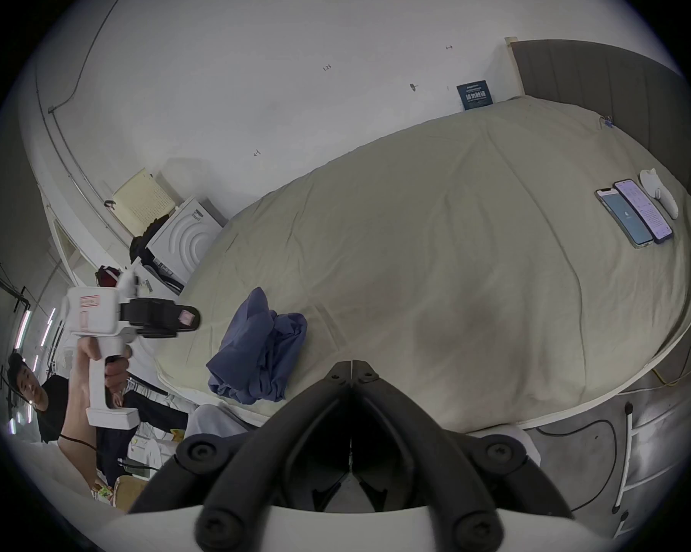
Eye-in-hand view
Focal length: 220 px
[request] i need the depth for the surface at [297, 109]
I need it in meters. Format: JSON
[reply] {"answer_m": 0.929}
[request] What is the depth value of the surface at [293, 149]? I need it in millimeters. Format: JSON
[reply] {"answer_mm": 1117}
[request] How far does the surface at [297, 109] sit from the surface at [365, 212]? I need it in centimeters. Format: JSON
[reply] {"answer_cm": 91.4}
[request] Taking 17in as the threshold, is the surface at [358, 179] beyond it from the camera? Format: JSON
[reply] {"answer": true}
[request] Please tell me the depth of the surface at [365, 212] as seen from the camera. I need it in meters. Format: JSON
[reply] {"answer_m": 0.507}
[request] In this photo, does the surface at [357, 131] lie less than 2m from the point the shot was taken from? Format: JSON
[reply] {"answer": true}
